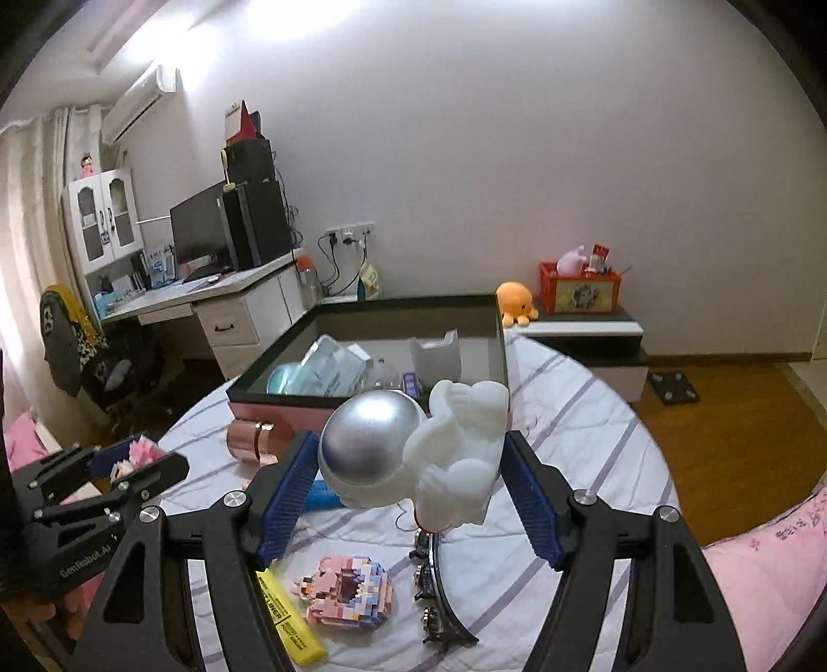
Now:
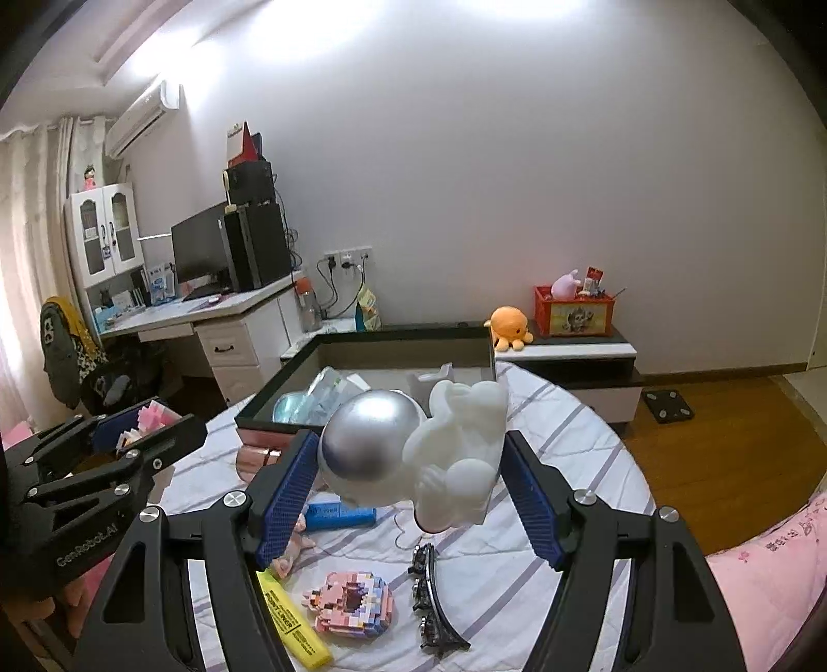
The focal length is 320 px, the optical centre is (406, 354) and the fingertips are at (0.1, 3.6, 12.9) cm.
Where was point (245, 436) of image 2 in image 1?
[237, 409]
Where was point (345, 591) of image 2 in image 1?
[339, 578]
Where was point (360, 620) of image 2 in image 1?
[355, 611]
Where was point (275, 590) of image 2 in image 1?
[265, 577]
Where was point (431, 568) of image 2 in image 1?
[435, 554]
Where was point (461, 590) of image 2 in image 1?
[468, 577]
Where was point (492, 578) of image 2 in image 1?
[501, 565]
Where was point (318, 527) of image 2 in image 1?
[312, 507]
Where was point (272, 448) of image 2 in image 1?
[264, 421]
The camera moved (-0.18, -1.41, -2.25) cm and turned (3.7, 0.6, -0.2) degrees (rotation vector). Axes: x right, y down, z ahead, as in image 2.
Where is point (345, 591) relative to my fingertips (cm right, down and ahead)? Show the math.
Match in image 1: (339, 578)
Lens distortion: too large to triangulate
Estimated depth ≈ 16.9 cm
Right of the camera ≈ -4.1 cm
Down from the camera ≈ 15.9 cm
Offset = (right, down, depth) - fingertips = (-4.1, 15.9, 16.9) - (0.1, 3.6, 12.9) = (-4.2, 12.3, 4.0) cm
Is that point where the fingertips would close? no
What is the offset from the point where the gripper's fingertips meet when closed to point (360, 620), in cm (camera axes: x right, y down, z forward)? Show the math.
Match in image 1: (355, 611)
Lens distortion: too large to triangulate
Estimated depth ≈ 14.8 cm
Right of the camera ≈ -2.9 cm
Down from the camera ≈ 16.7 cm
Offset = (right, down, depth) - fingertips = (-2.9, 16.7, 14.8) - (0.1, 3.6, 12.9) = (-3.0, 13.1, 1.9) cm
Is that point where the fingertips would close? no
